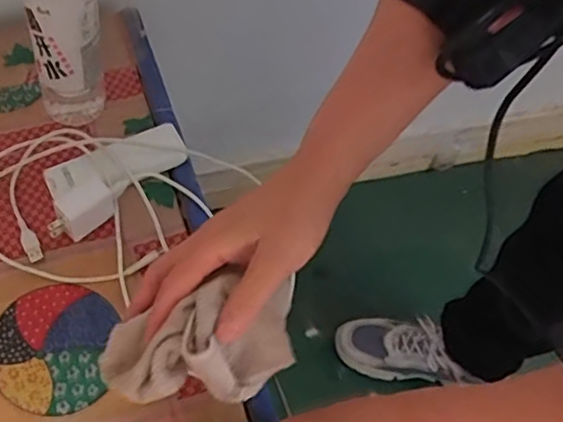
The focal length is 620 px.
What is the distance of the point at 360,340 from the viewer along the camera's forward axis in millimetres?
1037

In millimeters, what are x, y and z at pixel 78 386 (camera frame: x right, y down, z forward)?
(-159, 138, 463)

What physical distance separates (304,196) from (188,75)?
1.783 feet

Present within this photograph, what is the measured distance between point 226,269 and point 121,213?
209 millimetres

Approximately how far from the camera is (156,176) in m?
0.581

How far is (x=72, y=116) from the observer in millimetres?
597

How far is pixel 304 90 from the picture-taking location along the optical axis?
1031mm

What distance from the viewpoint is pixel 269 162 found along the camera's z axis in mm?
1067

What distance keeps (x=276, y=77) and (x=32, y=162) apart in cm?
50.3

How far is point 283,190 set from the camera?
38.6cm

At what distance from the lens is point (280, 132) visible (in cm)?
104.9

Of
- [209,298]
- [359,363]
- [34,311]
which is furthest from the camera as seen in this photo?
[359,363]

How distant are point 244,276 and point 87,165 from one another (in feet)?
0.836

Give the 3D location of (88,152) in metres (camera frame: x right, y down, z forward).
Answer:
(-0.185, -0.056, 0.576)

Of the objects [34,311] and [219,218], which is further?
[34,311]

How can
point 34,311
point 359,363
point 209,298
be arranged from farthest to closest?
point 359,363 → point 34,311 → point 209,298

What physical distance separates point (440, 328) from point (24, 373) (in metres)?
0.717

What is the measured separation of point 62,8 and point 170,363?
305mm

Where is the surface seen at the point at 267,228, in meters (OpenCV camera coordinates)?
(-0.010, 0.011, 0.374)

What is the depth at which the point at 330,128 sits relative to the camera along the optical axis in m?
0.387

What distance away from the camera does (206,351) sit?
1.163 feet

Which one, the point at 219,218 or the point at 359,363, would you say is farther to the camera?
the point at 359,363
